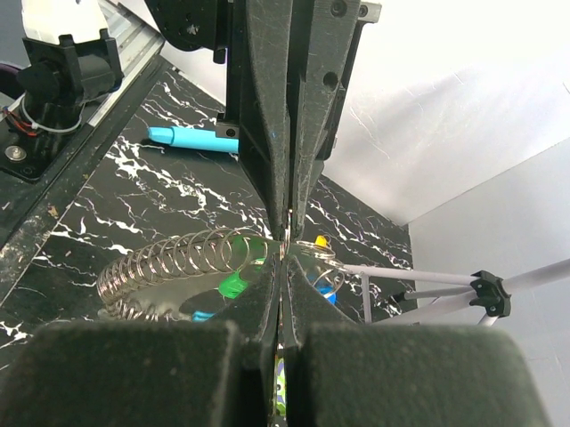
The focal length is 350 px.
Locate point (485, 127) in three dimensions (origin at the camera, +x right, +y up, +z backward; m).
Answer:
(0.415, 0.185, -0.717)

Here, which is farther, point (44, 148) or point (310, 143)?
point (44, 148)

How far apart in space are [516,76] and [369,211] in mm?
397

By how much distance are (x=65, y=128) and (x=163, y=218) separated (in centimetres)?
16.9

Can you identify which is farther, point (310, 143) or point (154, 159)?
point (154, 159)

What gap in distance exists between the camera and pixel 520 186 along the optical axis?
74.8 cm

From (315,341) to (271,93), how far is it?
0.500ft

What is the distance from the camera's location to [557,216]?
664mm

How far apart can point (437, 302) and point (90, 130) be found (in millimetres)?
552

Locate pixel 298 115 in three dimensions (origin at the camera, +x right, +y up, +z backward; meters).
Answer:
(0.006, 0.050, -0.170)

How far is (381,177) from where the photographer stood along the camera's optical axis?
2.813 ft

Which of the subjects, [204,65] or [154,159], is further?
[204,65]

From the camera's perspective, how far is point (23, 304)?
35.3cm

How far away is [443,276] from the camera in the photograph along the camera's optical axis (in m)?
0.466

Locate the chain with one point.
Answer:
(170, 263)

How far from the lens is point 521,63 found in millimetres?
614

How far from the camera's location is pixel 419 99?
0.689 meters

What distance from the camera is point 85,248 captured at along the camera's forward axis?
41.5cm
